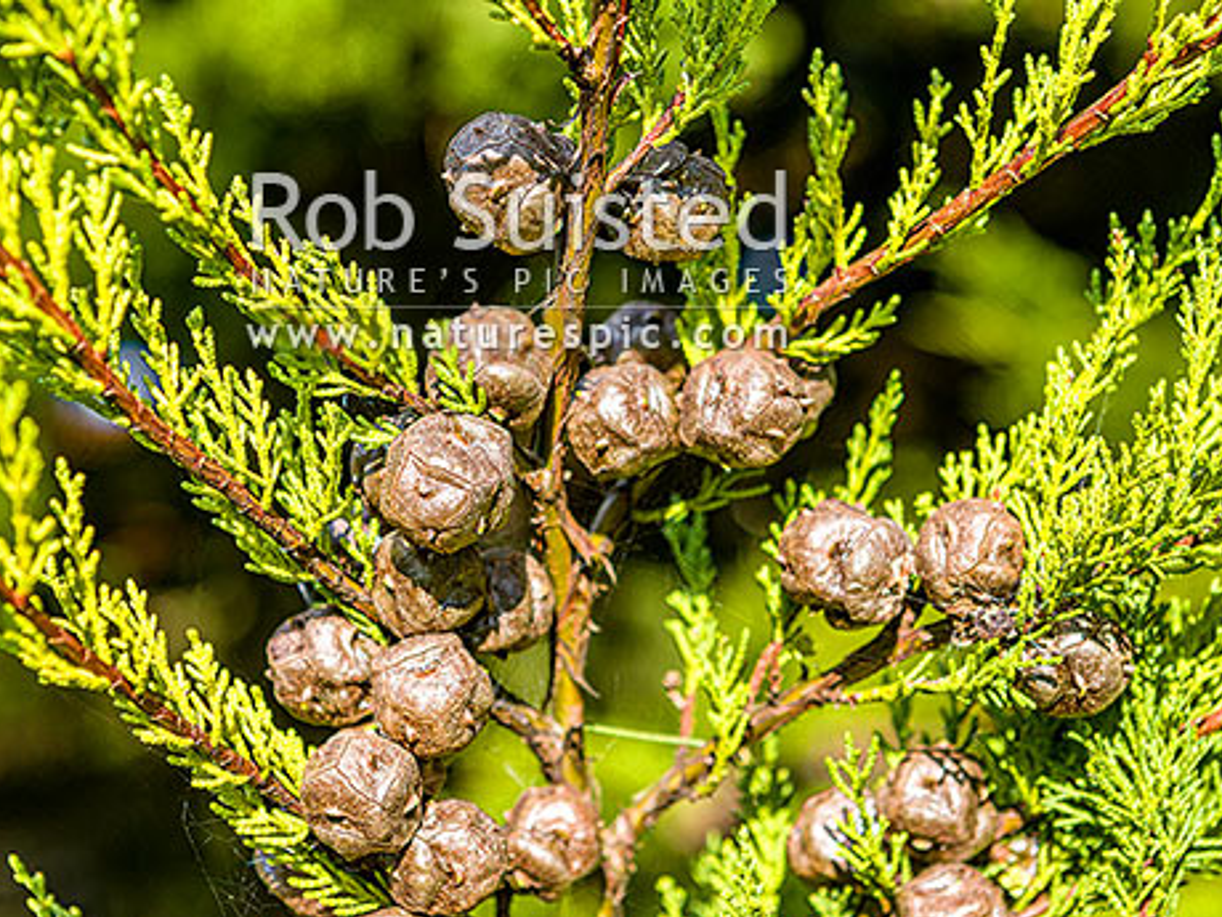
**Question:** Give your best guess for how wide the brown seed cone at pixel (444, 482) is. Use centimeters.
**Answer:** 1.8cm

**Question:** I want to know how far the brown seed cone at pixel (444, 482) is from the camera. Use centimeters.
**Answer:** 23.9cm

